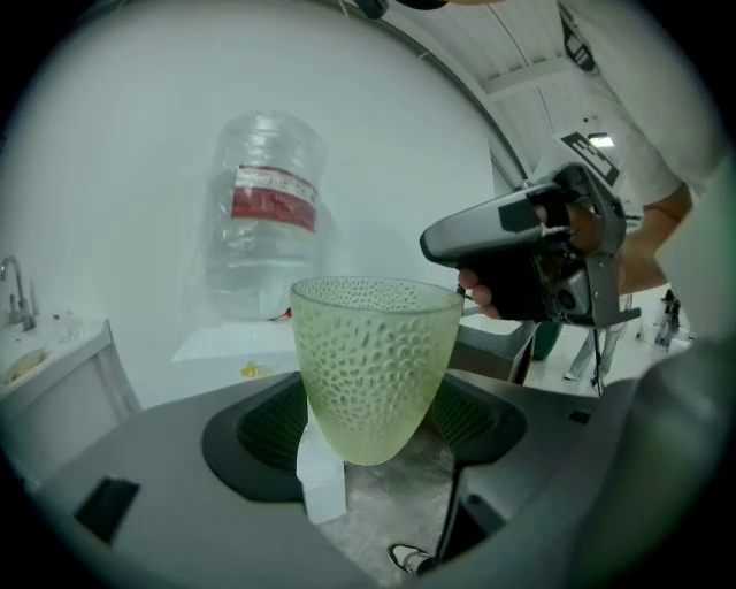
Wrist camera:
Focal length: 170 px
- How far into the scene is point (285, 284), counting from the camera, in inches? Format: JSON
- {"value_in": 11.8}
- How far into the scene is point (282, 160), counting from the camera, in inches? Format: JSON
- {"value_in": 9.8}
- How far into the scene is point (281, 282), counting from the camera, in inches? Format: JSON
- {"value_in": 11.5}
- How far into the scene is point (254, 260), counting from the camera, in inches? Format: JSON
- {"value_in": 9.8}
